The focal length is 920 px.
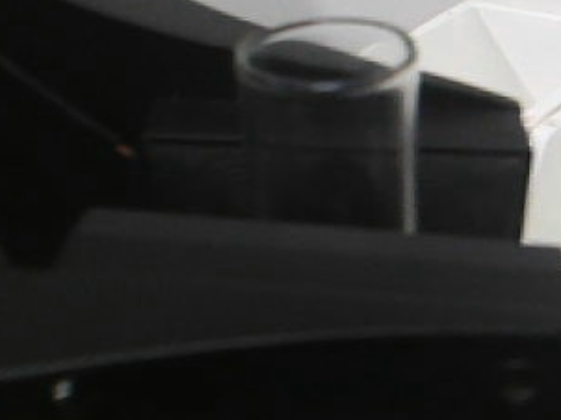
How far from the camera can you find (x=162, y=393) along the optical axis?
0.073 meters

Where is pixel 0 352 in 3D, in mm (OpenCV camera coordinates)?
(-20, 10, 70)

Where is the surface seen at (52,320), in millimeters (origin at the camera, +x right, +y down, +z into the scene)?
(-17, 8, 73)

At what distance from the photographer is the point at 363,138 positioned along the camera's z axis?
0.313 feet

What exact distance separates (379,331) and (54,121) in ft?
0.237

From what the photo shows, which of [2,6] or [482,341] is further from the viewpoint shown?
[2,6]

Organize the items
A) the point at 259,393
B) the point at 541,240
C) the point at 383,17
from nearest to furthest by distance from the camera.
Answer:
the point at 259,393 < the point at 541,240 < the point at 383,17

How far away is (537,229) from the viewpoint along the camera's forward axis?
1.715 ft

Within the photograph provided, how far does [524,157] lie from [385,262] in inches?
1.26

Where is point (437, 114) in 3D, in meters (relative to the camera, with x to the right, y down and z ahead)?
(0.019, -0.012, 0.110)

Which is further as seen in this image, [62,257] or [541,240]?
[541,240]

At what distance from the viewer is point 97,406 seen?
0.237ft

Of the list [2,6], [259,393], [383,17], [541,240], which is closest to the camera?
[259,393]

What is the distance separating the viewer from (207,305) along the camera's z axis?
0.076 m

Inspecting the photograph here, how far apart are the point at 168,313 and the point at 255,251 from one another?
0.44 inches

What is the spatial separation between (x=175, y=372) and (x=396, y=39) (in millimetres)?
51

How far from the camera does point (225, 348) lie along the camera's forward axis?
71 millimetres

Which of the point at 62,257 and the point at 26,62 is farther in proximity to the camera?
the point at 26,62

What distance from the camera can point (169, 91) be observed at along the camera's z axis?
0.363 feet

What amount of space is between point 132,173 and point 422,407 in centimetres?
6.0

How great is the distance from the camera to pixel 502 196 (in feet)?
0.358

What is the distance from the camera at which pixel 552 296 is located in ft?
0.256
